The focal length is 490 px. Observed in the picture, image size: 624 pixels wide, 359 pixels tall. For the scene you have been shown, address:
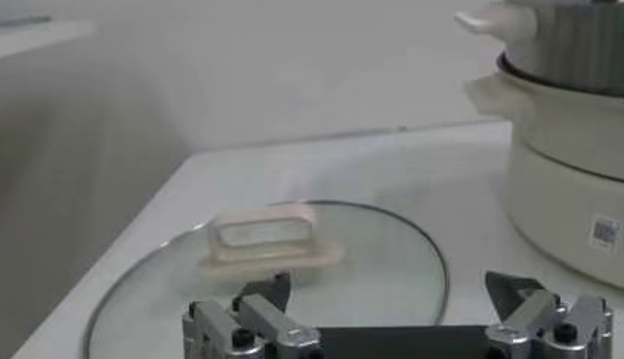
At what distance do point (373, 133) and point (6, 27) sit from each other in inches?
18.83

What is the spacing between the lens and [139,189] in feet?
2.609

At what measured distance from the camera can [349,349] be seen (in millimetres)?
158

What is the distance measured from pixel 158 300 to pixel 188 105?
386mm

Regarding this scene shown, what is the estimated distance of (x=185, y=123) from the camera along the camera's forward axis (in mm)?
746

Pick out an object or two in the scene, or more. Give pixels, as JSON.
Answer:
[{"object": "glass cover", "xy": [363, 278]}]

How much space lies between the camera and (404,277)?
0.390 m

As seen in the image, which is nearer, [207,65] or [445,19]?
[445,19]

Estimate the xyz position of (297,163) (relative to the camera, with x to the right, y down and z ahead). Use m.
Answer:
(-0.017, -0.022, 0.659)

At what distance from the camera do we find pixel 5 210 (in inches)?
32.53

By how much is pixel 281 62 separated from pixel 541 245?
453mm

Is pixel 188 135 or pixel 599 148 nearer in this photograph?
pixel 599 148

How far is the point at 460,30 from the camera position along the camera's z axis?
2.160 feet

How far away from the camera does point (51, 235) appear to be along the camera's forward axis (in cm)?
83.9

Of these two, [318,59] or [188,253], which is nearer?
[188,253]

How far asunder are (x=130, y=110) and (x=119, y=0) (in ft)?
0.504

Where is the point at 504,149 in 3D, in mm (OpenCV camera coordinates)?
(248, -38, 601)

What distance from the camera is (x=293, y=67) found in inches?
27.52
